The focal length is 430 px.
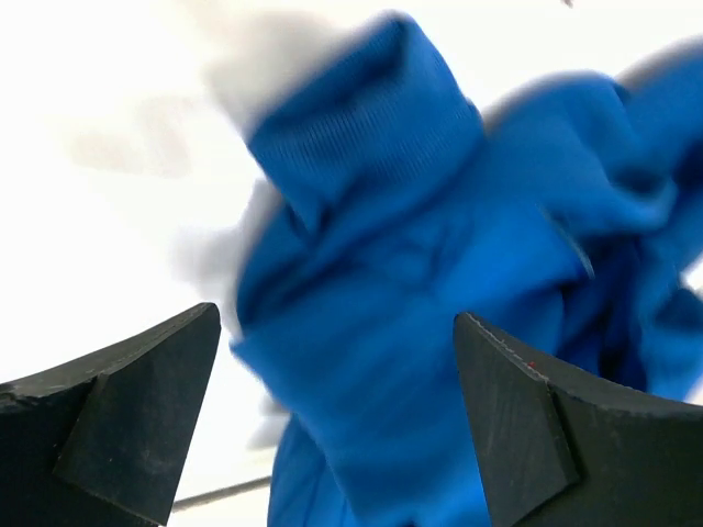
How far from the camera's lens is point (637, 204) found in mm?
245

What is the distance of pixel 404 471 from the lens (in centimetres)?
19.7

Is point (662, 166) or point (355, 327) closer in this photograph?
point (355, 327)

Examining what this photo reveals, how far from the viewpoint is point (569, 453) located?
70 mm

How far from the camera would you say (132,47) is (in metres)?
0.138

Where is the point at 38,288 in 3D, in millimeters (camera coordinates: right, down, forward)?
(-126, 8, 172)

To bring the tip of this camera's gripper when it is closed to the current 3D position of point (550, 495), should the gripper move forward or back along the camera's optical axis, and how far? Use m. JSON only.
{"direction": "back", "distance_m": 0.072}

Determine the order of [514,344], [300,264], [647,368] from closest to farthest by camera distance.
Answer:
1. [514,344]
2. [300,264]
3. [647,368]

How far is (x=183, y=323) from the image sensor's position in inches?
4.85

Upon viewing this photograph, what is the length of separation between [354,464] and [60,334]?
0.474 feet

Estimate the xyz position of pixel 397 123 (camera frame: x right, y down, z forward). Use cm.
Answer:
(1.8, -5.6, 16.8)

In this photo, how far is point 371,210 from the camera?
0.184 metres

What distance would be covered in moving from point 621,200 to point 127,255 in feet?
0.819

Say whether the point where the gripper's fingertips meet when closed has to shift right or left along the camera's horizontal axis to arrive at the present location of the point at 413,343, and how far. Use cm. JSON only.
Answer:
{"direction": "right", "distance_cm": 3.7}

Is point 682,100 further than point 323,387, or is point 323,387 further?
point 682,100

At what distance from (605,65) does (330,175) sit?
182 mm

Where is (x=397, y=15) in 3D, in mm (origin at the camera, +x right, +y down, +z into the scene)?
(17, -95, 161)

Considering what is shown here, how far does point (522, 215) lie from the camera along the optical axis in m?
0.214

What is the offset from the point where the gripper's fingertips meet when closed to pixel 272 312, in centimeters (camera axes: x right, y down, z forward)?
(-3.1, 0.4, 5.5)

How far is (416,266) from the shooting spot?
0.701 feet

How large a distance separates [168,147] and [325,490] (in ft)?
0.624

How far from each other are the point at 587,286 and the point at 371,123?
0.609ft

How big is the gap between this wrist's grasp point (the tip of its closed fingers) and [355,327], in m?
0.061

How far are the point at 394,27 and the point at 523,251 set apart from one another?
5.06 inches

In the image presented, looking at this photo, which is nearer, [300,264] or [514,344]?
[514,344]

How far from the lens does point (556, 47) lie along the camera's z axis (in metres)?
0.216

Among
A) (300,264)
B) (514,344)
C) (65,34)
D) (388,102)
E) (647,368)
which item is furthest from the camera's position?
(647,368)
